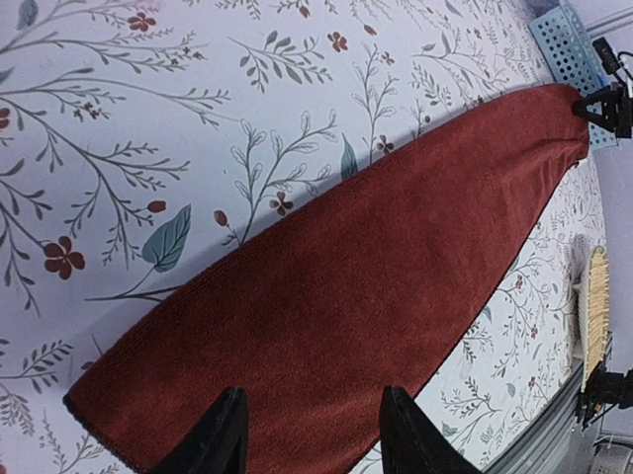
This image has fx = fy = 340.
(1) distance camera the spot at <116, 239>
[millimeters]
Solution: 130
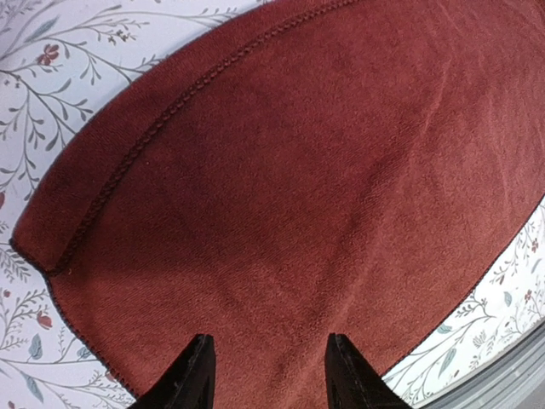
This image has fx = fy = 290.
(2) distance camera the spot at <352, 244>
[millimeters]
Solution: 172
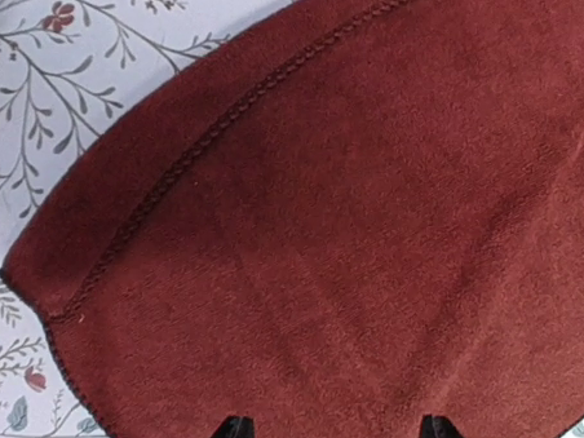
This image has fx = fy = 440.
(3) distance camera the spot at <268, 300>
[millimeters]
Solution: 181
